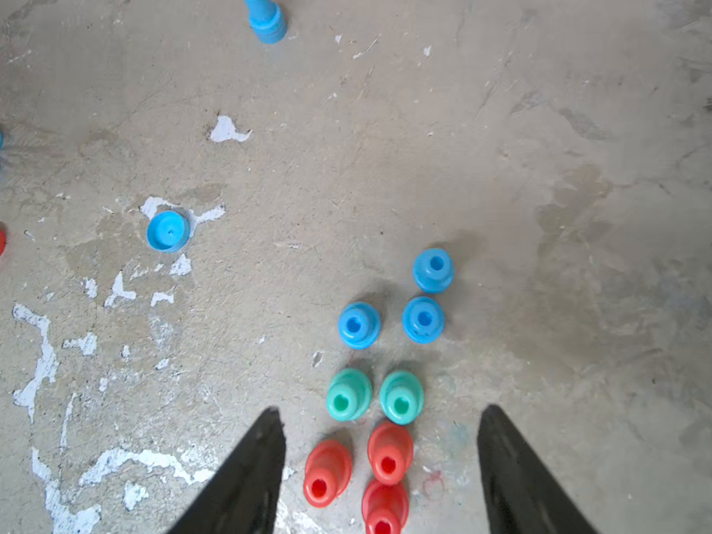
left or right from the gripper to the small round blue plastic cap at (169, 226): Left.
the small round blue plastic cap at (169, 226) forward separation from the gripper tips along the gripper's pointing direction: 6.4 inches.
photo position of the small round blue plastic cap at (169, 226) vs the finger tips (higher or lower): Higher.
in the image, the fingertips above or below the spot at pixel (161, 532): Above.
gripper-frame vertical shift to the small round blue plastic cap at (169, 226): 1.2 inches down.
